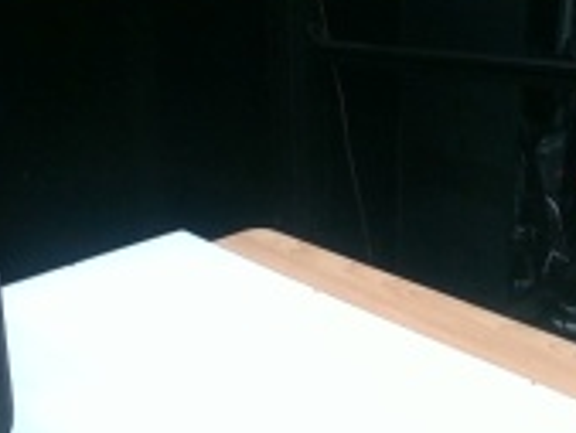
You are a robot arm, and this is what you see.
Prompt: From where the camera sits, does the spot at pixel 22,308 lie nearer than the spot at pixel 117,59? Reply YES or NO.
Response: YES.

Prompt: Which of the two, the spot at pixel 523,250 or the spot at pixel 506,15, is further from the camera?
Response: The spot at pixel 523,250.

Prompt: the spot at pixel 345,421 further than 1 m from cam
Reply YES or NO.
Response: NO.

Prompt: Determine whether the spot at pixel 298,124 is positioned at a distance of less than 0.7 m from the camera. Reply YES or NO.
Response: NO.

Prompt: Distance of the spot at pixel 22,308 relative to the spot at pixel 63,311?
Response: Approximately 0.04 m.

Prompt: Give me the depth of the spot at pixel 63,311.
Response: Approximately 0.59 m.

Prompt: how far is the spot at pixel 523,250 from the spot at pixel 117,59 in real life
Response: Approximately 1.14 m.

